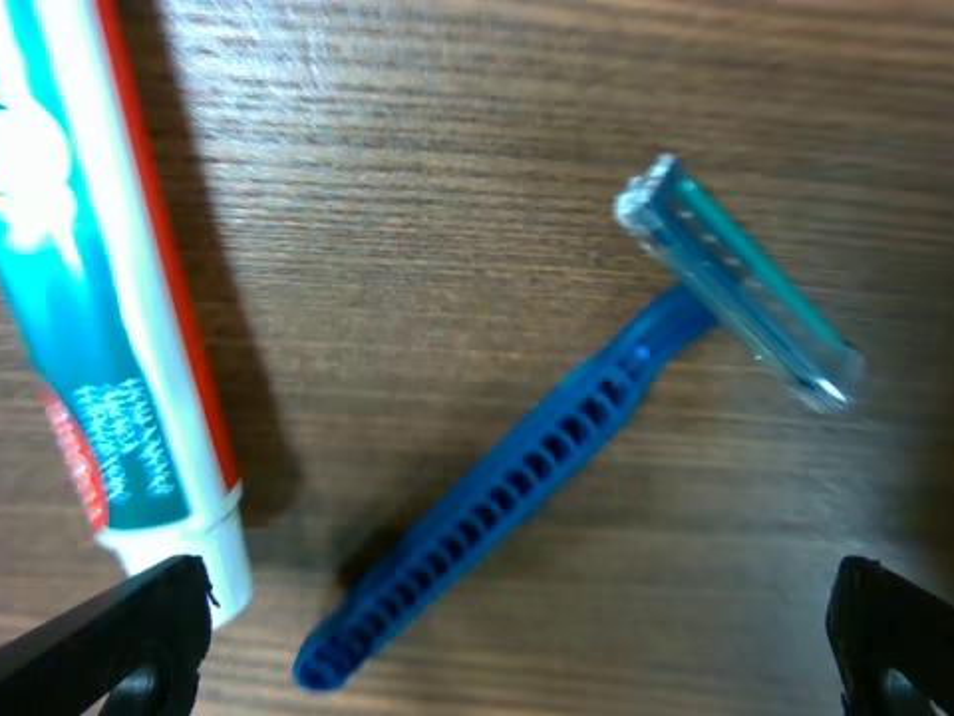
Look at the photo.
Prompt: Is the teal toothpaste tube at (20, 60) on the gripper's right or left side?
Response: Left.

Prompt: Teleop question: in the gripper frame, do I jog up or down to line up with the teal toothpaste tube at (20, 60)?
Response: Up.

